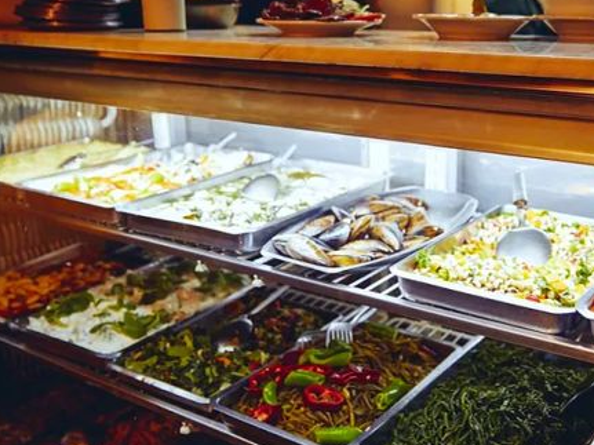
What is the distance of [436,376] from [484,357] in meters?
0.26

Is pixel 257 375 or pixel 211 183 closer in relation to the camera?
pixel 257 375

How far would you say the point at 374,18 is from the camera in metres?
2.30

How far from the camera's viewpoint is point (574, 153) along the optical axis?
1.55m

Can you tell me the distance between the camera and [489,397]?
7.46 feet

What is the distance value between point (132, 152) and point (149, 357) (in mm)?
1149

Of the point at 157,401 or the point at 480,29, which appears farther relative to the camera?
the point at 157,401

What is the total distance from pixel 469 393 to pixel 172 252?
3.48 ft

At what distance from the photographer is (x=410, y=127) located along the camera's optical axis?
1820 millimetres

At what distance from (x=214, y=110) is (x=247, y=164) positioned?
987mm

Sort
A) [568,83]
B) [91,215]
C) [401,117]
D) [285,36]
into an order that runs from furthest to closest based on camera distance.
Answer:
[91,215] → [285,36] → [401,117] → [568,83]

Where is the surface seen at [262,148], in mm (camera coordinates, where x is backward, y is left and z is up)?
(-3430, 156, 343)

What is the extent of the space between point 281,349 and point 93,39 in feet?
4.22

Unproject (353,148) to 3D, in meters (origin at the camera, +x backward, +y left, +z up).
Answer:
(-3.08, -0.24, 0.31)

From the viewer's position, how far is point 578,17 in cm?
187

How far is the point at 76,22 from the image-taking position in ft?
8.66

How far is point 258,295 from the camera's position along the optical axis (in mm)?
3218

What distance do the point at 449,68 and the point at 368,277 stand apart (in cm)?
74

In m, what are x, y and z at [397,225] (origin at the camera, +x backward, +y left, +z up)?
(-2.40, -0.33, -0.01)

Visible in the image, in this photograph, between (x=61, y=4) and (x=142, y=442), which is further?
(x=142, y=442)

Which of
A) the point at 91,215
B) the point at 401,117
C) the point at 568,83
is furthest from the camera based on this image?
the point at 91,215

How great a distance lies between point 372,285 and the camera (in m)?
2.11

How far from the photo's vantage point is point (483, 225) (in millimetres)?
2371
